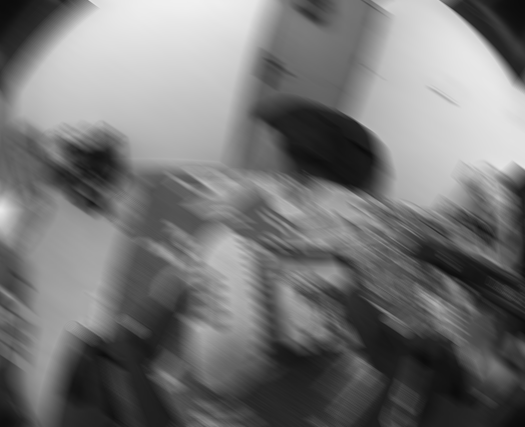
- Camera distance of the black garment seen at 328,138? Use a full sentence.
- By my estimate, the black garment seen at 328,138 is 23.1 inches from the camera.
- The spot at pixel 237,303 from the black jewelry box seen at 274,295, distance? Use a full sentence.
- The spot at pixel 237,303 and the black jewelry box seen at 274,295 are 2.2 inches apart.
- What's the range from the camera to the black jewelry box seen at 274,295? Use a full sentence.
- The distance from the camera to the black jewelry box seen at 274,295 comes out to 7.8 inches.
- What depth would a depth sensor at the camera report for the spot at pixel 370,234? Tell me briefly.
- The depth of the spot at pixel 370,234 is 15.6 inches.
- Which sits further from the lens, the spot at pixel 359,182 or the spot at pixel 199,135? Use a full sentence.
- Between the spot at pixel 199,135 and the spot at pixel 359,182, the greater distance from the camera belongs to the spot at pixel 199,135.
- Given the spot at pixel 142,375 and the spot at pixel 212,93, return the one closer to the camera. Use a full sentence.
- Comparing the spot at pixel 142,375 with the spot at pixel 212,93, the nearer to the camera is the spot at pixel 142,375.
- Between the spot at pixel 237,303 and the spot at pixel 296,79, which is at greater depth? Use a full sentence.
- Given the spot at pixel 237,303 and the spot at pixel 296,79, the farther one from the lens is the spot at pixel 296,79.
